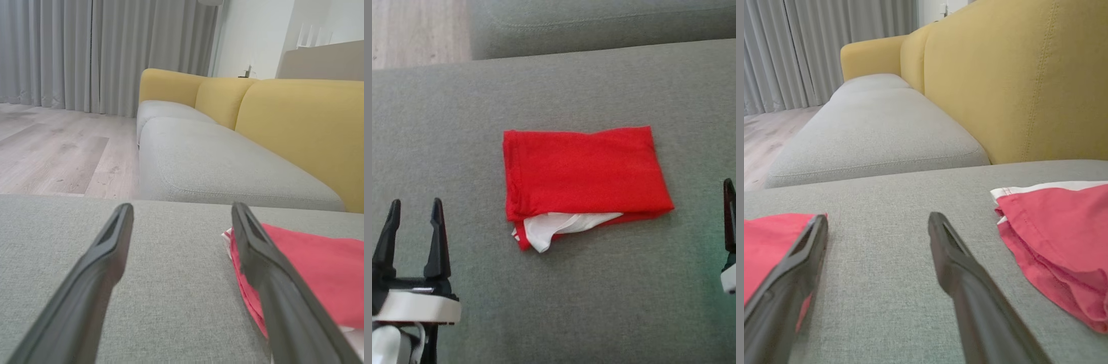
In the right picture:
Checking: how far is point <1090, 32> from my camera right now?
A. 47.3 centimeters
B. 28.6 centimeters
A. 47.3 centimeters
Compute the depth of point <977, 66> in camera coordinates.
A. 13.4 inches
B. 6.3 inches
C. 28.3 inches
C. 28.3 inches
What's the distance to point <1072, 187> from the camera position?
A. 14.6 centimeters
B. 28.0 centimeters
B. 28.0 centimeters
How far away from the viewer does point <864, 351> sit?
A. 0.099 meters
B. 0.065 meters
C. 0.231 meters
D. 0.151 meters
D. 0.151 meters
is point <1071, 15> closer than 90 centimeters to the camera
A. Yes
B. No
A. Yes
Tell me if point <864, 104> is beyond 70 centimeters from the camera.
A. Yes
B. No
A. Yes
